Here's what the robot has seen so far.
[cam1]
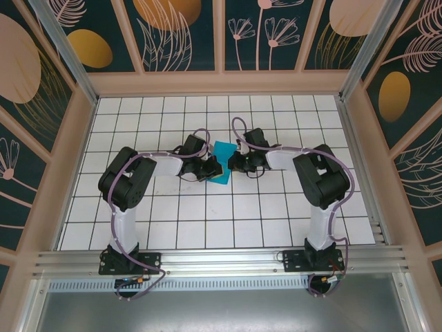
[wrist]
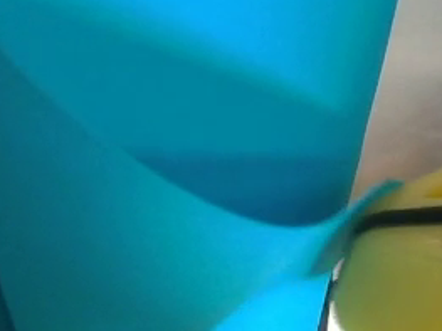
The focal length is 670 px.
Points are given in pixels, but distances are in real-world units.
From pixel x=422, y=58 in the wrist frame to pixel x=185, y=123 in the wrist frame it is 2.4 in.
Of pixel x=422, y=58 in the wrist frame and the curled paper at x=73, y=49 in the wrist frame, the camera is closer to the curled paper at x=73, y=49 in the wrist frame.
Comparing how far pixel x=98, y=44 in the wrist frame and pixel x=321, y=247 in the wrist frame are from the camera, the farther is pixel x=321, y=247 in the wrist frame.
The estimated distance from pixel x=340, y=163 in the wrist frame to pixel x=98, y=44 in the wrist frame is 2.1 in.
